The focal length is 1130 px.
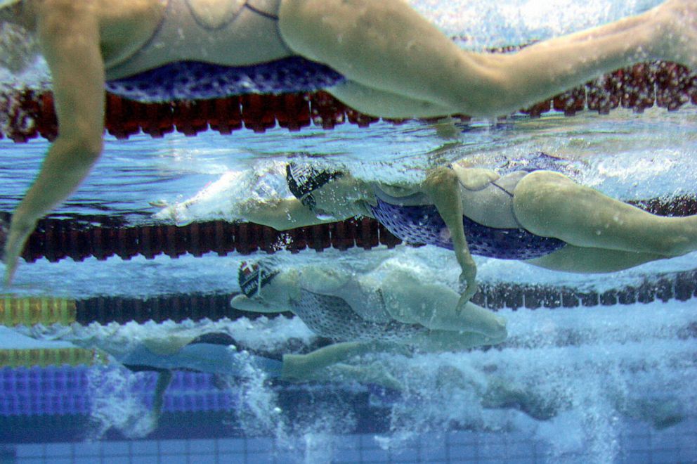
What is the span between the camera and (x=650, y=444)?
49.2 meters

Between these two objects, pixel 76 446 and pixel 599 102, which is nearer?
pixel 599 102

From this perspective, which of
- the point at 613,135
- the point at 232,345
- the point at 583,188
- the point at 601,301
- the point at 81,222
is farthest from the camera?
the point at 232,345

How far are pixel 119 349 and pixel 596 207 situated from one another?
1929cm

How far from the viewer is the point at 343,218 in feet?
34.7

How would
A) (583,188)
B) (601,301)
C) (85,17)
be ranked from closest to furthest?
(85,17)
(583,188)
(601,301)

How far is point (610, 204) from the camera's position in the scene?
768 centimetres

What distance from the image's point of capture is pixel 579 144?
10977 millimetres

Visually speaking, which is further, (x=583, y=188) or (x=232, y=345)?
(x=232, y=345)

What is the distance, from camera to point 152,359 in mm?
25187

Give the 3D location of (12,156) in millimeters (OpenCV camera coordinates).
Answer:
(-3003, -675, 10062)

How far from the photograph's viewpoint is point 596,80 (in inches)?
313

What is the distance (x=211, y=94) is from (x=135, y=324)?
16.7m

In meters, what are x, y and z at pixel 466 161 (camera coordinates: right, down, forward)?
(1.23, -0.74, 11.80)

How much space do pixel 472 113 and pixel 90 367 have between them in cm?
2804

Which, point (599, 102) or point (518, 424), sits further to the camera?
point (518, 424)

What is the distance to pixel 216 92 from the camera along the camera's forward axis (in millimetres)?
5406

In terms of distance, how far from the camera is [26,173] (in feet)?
36.0

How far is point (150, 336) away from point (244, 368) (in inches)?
285

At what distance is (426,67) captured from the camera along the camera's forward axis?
14.3 ft

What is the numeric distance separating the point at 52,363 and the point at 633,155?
827 inches

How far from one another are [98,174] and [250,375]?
2092 cm

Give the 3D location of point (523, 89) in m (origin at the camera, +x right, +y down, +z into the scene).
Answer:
(0.72, -0.59, 4.66)
